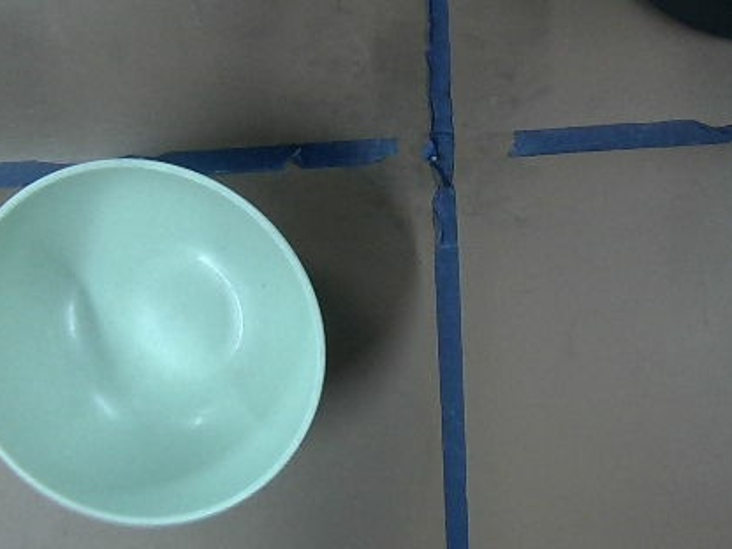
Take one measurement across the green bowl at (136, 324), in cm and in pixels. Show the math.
Physical span ≈ 13.5 cm
Edges: (137, 161), (137, 523)
Span in pixels = 523 − 161 = 362 px
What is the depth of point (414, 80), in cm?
31.8
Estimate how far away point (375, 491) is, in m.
0.360
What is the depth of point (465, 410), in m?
0.350
